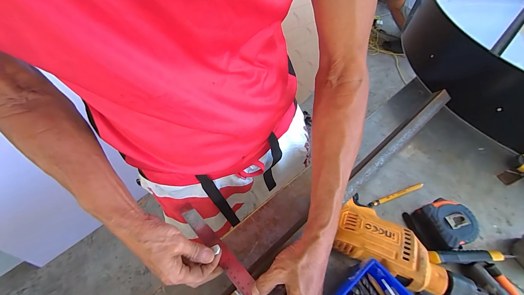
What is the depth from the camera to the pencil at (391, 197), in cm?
46.7
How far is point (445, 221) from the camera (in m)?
0.393
